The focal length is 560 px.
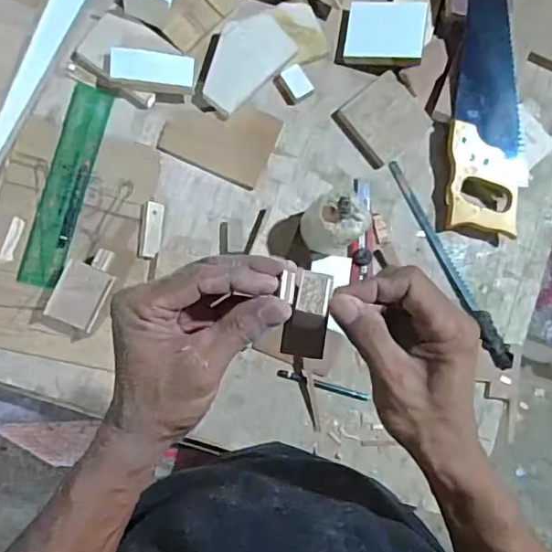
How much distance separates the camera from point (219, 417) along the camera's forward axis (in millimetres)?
682

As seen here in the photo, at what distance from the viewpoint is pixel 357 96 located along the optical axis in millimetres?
758

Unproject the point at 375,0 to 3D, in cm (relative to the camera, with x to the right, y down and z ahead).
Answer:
(13.3, -36.0, 75.8)

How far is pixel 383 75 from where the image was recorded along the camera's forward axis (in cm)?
75.7

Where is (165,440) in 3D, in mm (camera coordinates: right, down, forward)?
(-63, 97, 323)

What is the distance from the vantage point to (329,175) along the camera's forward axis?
746 millimetres

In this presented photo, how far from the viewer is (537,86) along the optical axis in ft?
2.569

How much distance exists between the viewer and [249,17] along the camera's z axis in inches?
28.58

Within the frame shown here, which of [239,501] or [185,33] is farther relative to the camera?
[185,33]

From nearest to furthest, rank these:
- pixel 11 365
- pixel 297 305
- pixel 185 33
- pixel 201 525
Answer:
pixel 297 305 → pixel 201 525 → pixel 11 365 → pixel 185 33

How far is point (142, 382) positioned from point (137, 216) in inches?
16.67

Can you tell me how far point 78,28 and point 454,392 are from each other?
0.648 metres

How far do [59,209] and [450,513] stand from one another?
0.558 m

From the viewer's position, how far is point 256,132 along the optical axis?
730 mm

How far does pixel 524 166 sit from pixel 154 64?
48.7 cm

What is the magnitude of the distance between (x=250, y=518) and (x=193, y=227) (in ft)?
1.389

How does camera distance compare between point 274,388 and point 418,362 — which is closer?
point 418,362

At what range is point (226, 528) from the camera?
0.356 m

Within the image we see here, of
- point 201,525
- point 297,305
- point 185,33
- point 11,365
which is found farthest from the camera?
point 185,33

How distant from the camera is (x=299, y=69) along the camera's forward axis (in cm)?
73.2

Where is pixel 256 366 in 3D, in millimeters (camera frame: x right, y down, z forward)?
(-23, 115, 688)

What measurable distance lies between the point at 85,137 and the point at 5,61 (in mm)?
110

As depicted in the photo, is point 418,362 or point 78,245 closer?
point 418,362
